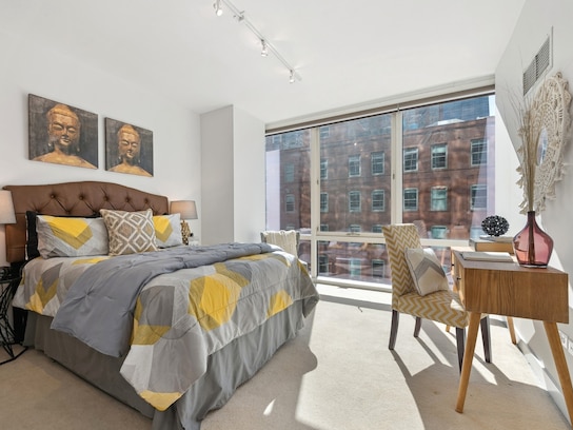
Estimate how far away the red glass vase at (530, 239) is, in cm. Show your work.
Edges: (533, 210), (533, 267)
True size ~ 27.9 cm
Size in pixels = 267 - 210 = 57 px
Focal length ~ 300 px
Distance from the camera = focal length * true size / size in pixels = 300 * 27.9 / 57 = 146.8 cm
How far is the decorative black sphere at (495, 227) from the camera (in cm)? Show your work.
Edges: (480, 225), (509, 225)
True size ~ 23.4 cm
Size in pixels = 509 - 480 = 29 px
Distance from the camera = focal length * true size / size in pixels = 300 * 23.4 / 29 = 242.1 cm
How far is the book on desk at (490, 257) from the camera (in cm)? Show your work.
Edges: (460, 255), (512, 257)
True size ~ 27.7 cm
Size in pixels = sqrt((512 - 460)**2 + (257 - 255)**2) = 52 px
Distance from the camera = focal length * true size / size in pixels = 300 * 27.7 / 52 = 159.8 cm
